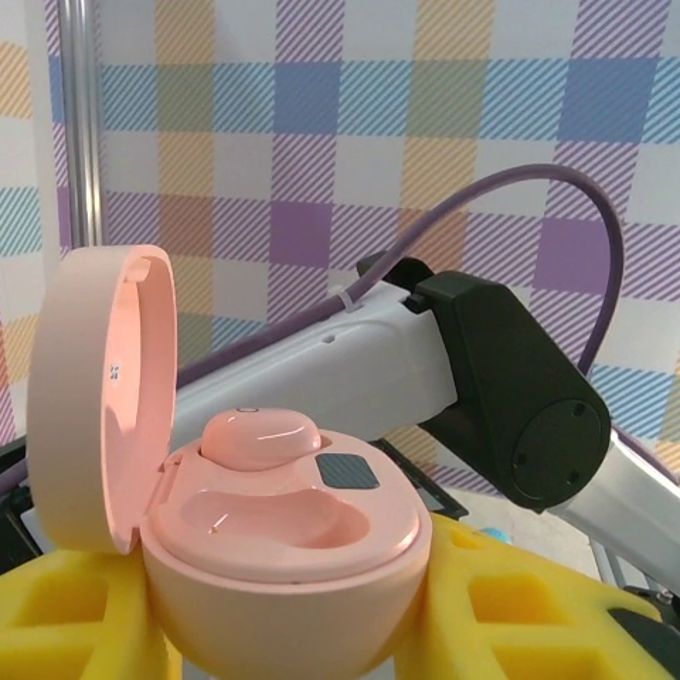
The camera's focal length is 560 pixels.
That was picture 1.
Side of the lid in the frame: left.
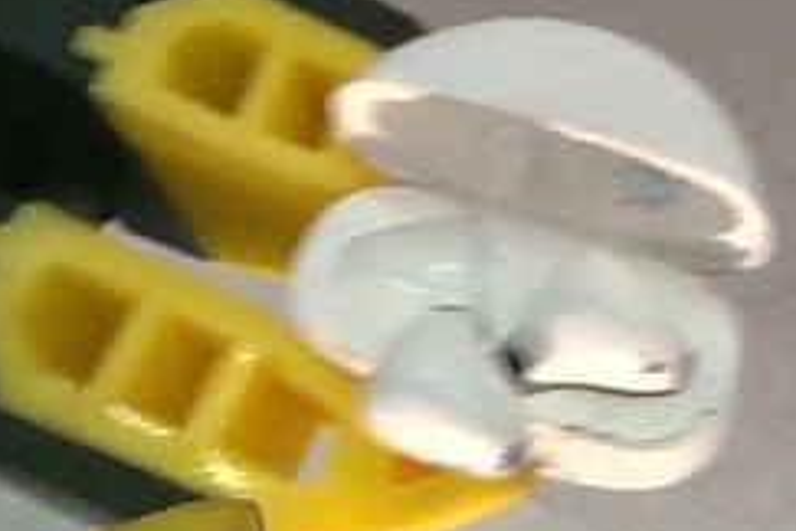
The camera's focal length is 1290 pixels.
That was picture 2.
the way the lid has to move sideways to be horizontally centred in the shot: left.
